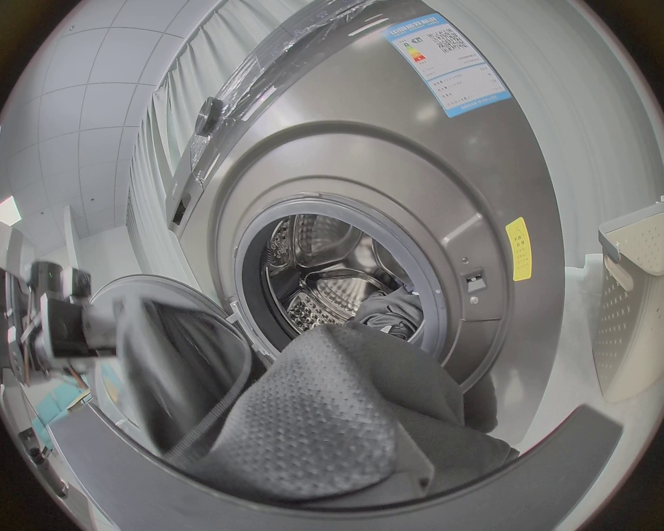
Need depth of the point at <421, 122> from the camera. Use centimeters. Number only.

11

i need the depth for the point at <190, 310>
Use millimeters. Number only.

277

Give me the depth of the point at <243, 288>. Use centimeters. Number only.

29

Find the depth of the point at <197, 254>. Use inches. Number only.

13

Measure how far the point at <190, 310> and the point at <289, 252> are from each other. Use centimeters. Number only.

36

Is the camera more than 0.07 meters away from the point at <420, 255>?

yep

